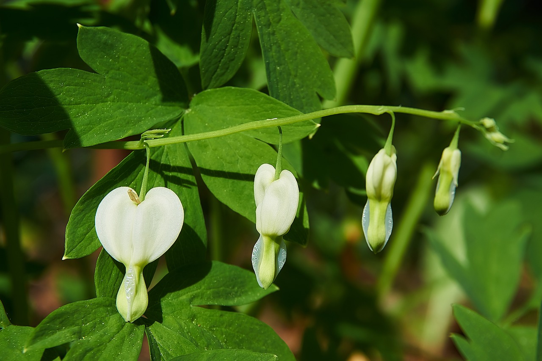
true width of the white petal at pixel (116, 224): 0.008m
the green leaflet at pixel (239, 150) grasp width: 0.030m
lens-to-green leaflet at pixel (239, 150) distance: 0.171m
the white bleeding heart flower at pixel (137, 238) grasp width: 0.018m
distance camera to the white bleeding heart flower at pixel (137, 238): 0.153m
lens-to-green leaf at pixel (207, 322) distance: 0.165m
